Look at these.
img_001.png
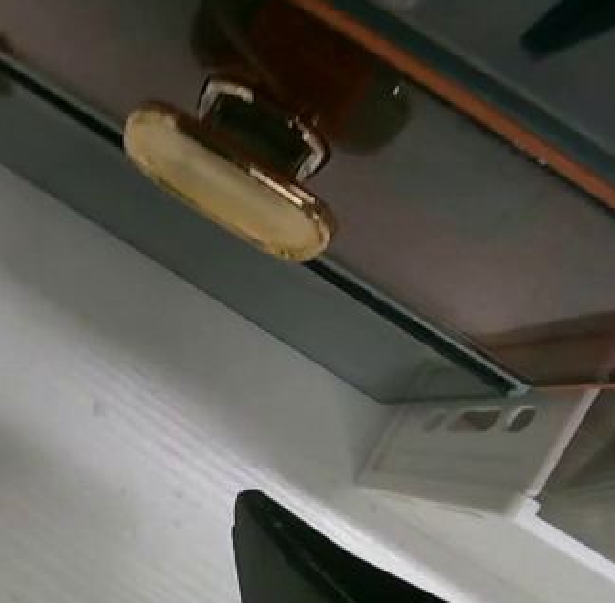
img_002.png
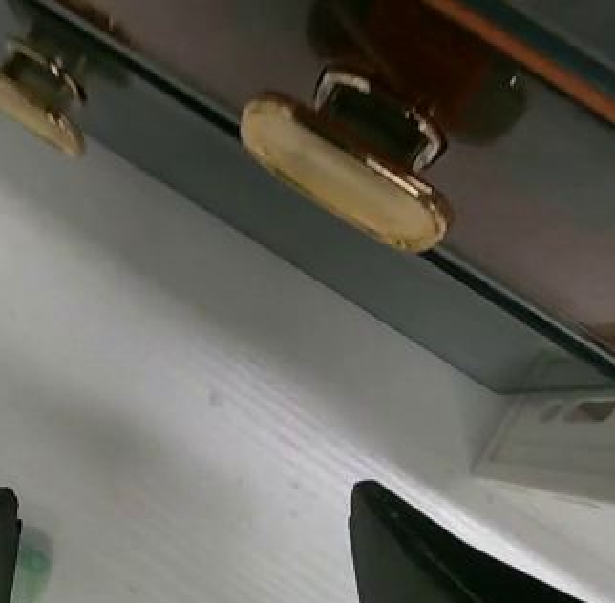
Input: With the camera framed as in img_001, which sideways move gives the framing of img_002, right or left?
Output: Left
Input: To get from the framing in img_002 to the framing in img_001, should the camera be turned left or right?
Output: Right
